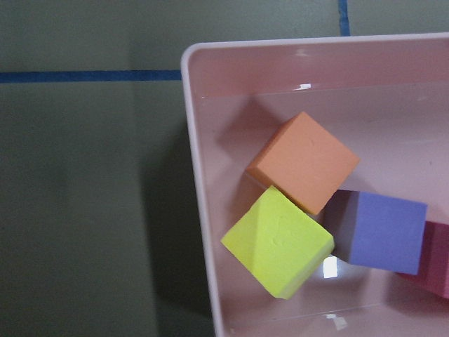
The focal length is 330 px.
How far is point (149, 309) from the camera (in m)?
0.33
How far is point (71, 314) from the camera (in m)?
0.32
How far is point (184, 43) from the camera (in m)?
0.33
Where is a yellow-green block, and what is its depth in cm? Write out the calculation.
Pixel: (281, 245)
Edge pixels: (245, 214), (311, 273)
Span in the image = √((311 - 245)² + (273 - 214)²) = 89 px
Real span ≈ 7.6 cm
Distance = focal length × real span / span in the image = 330 × 7.6 / 89 = 28.2 cm
